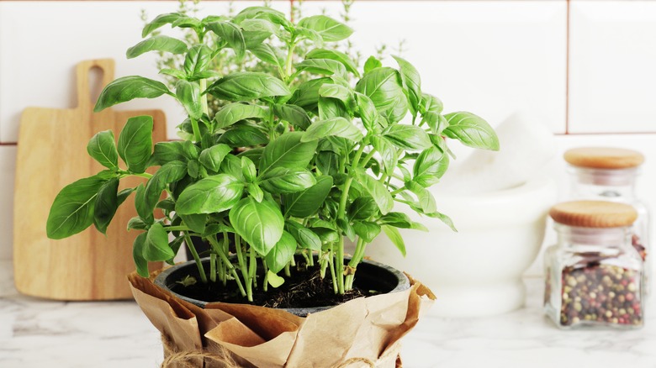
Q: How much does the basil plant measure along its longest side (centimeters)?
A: 21.2 cm
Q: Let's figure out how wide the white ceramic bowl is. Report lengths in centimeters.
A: 10.9 cm
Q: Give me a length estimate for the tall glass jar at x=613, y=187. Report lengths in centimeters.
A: 11.8 cm
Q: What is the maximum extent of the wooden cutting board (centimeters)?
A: 17.4 cm
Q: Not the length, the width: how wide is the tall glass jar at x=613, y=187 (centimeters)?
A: 6.0 cm
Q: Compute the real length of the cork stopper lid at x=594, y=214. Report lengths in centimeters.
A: 5.9 cm
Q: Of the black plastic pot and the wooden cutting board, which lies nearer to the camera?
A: the black plastic pot
